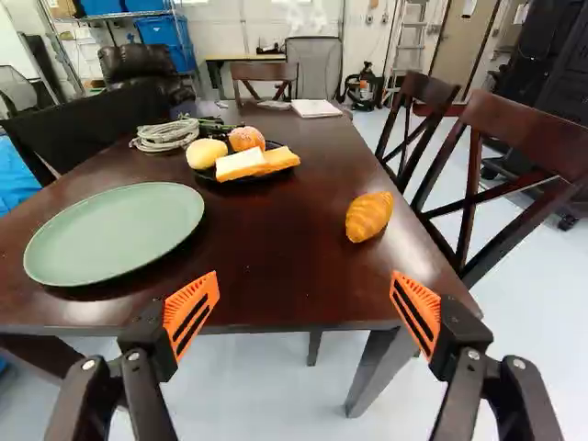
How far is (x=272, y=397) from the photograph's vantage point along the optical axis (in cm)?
79.2

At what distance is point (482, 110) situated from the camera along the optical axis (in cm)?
55.7

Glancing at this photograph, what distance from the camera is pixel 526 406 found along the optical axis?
8.1 centimetres

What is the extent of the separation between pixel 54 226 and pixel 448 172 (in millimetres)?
2679

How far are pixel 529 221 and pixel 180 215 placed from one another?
670 millimetres

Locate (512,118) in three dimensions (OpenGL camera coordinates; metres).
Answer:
(0.481, 0.259, -0.479)

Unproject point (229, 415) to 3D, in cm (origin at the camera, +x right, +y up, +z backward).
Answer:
(-25.6, -64.6, -75.2)

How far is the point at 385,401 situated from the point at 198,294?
3.052ft

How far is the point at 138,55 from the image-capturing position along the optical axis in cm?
216.0

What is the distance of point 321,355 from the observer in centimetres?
90.0

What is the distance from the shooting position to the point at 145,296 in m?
0.268

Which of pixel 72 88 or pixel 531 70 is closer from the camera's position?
pixel 531 70

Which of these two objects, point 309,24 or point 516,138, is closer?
point 516,138

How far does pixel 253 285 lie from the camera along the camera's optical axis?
0.281 metres

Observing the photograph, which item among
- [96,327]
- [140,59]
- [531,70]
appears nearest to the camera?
[96,327]

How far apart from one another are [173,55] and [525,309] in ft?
13.254

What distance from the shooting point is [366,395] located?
21.27 inches

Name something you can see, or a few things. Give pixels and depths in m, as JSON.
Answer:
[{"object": "bare green plate", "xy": [119, 231], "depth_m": 0.348}, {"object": "croissant", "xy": [368, 217], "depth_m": 0.336}, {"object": "table", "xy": [295, 247], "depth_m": 0.334}]
